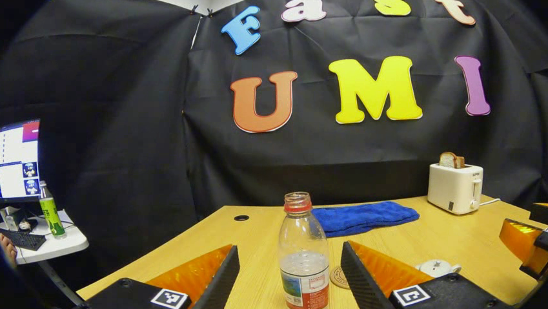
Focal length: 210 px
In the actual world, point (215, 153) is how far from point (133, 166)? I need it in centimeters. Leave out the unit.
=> 35.6
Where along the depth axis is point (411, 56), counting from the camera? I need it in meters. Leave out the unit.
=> 0.607
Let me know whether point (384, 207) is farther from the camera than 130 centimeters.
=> Nope.
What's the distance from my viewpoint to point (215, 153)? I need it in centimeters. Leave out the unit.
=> 85.6
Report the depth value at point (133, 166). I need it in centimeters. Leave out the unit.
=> 66.5
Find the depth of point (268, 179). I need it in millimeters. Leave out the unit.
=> 800
